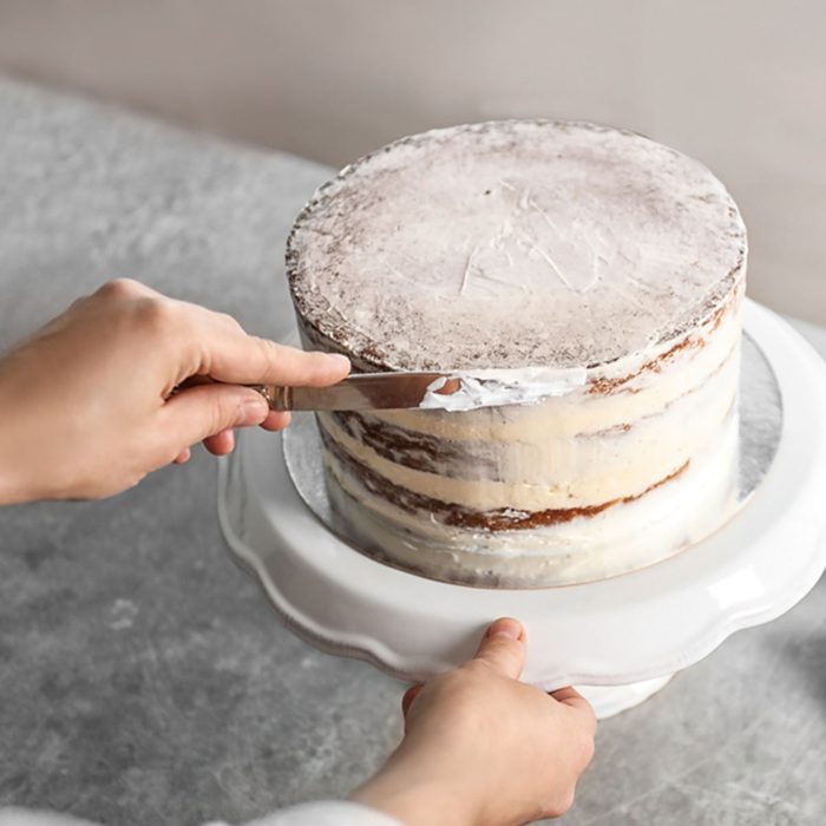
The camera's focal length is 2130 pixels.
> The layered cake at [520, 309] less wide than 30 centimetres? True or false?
true
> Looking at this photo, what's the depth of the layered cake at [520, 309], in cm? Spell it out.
eighty-two centimetres
